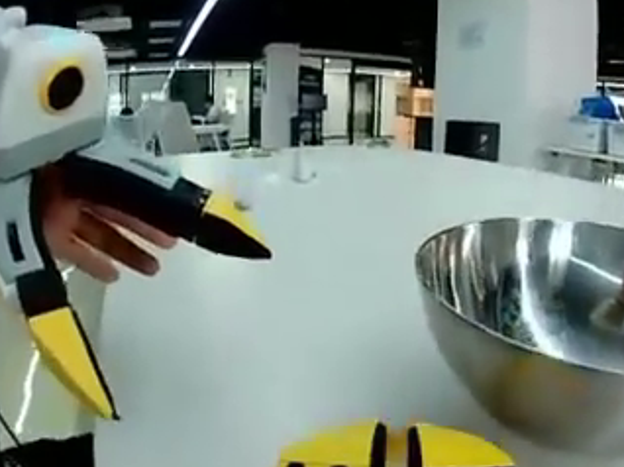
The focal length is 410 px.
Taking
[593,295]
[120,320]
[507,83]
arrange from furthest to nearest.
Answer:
[507,83] → [120,320] → [593,295]

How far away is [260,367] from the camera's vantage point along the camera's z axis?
0.266 m

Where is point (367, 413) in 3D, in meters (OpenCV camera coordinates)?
(0.028, 0.102, 0.218)

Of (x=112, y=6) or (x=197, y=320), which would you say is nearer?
(x=197, y=320)

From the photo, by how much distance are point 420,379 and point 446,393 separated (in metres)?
0.021

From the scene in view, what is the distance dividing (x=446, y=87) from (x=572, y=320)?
3349 mm

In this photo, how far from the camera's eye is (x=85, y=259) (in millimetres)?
263

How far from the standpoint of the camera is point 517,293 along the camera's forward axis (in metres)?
0.233

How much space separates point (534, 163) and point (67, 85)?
289.0 cm

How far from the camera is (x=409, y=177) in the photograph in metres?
1.023

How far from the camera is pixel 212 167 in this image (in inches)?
48.84

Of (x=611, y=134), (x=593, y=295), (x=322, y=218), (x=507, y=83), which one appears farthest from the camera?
(x=507, y=83)

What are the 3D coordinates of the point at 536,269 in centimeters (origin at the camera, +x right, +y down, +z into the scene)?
(14.3, 2.4, 23.8)

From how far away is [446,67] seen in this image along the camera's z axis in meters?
3.129

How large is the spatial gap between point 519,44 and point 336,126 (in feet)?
12.053

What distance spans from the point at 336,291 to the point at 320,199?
419 millimetres

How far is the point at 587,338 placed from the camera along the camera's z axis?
0.200 m

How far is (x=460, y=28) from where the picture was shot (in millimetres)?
2926

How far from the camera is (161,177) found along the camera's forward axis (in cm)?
23.4

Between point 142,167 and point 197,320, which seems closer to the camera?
point 142,167

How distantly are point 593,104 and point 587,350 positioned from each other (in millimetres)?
2760

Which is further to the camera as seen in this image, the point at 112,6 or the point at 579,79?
the point at 112,6

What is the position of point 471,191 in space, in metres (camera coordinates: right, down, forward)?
(0.341, -0.091, 0.838)
